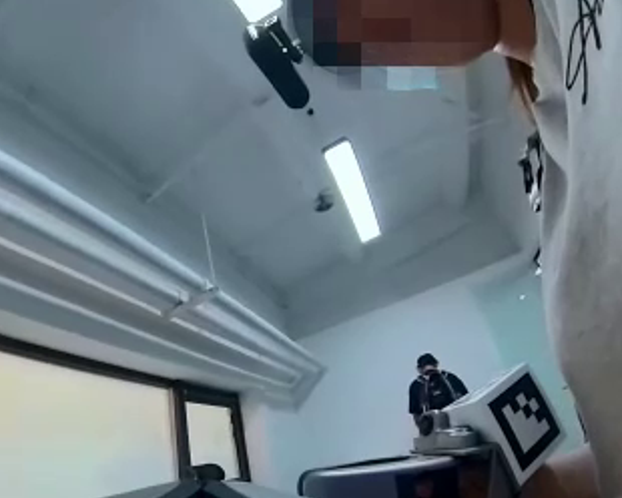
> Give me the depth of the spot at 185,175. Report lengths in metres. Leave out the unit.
2.5
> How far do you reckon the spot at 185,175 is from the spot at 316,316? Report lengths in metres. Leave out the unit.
2.4
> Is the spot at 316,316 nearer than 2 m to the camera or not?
No
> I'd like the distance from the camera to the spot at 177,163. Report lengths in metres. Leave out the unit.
2.4
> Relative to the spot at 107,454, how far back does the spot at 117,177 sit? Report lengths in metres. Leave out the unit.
0.9
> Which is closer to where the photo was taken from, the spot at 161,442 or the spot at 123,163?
spot at 161,442
